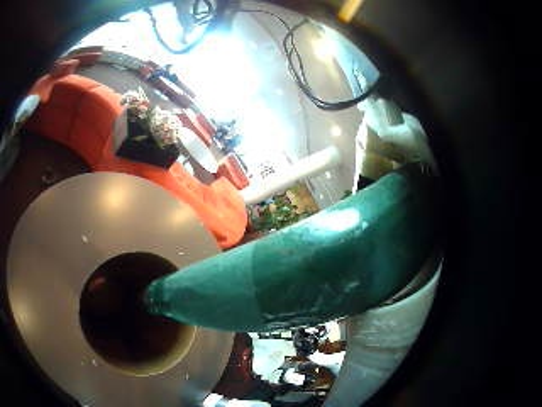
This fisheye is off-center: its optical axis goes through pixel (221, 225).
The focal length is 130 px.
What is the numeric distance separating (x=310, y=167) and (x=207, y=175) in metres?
2.428

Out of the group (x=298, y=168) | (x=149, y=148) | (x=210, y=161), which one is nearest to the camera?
(x=149, y=148)

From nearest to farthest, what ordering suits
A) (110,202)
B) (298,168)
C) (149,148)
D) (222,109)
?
1. (110,202)
2. (149,148)
3. (298,168)
4. (222,109)

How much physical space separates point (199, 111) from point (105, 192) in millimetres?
5274

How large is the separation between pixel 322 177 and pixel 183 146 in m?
4.499

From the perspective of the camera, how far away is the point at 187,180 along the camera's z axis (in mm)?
1317

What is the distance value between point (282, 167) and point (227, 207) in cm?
396.9

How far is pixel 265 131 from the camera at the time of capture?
3.713 meters

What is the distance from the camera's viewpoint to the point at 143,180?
0.430 metres

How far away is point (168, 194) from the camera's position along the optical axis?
52.7 centimetres

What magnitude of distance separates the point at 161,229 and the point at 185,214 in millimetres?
163

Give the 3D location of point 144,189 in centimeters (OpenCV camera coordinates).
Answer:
(-28.5, -13.9, 42.7)

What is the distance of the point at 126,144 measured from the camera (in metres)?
0.433

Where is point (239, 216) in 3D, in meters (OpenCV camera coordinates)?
(0.344, -0.168, 2.206)

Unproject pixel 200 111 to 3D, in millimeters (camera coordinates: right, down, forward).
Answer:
(-705, -4183, 3569)

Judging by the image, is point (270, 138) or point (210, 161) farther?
point (270, 138)

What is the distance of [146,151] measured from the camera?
0.544 metres

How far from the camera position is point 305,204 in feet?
16.205

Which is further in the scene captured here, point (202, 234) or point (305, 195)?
point (305, 195)

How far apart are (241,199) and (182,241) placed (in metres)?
2.428

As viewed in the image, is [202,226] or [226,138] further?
[226,138]

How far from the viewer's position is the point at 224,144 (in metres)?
4.512

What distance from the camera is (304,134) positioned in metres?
3.126
